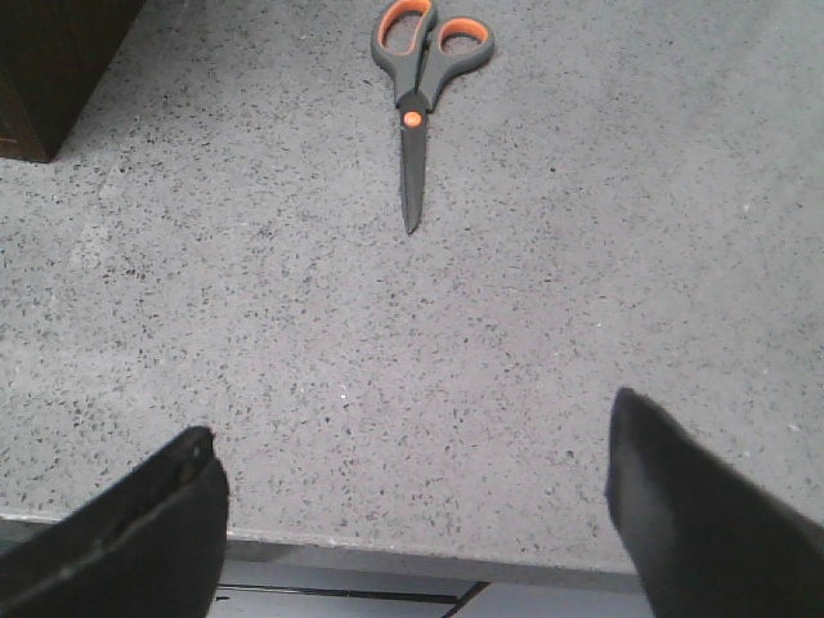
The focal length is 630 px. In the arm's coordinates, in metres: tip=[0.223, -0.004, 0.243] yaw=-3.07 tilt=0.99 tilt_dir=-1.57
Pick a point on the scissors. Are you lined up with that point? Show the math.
Scissors: at (421, 70)
Spot straight below the gripper: (385, 612)
Offset right in the picture: about 0.019 m
Offset up in the picture: about 0.305 m
Picture right, in the arm's axes = (cos(yaw), sin(yaw)) = (cos(-3.07), sin(-3.07)) = (-0.997, -0.072)
Picture up, in the arm's axes = (-sin(yaw), cos(yaw)) = (0.072, -0.997)
Move = offset right * picture right + offset up * picture up = 0.019 * (-0.997, -0.072) + 0.305 * (0.072, -0.997) = (0.003, -0.305) m
Goal = tip + move = (0.223, -0.004) + (0.003, -0.305) = (0.226, -0.309) m
Length of the move = sqrt(0.003^2 + (-0.305)^2) = 0.305 m
Lined up (within 0.02 m)? 0.305 >= 0.02, so no
